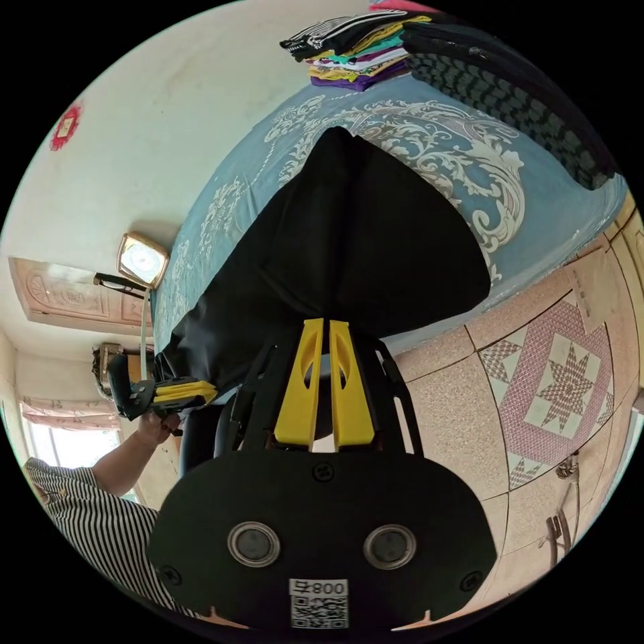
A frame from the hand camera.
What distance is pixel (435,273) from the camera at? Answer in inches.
Roughly 5.2 in.

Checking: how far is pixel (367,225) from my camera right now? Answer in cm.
Roughly 16.2 cm.

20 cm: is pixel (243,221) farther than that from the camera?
Yep.

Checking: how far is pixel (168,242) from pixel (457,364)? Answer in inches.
Roughly 58.0 in.

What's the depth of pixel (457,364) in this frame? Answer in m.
Roughly 0.511 m.

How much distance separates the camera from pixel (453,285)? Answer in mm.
Roughly 127 mm.

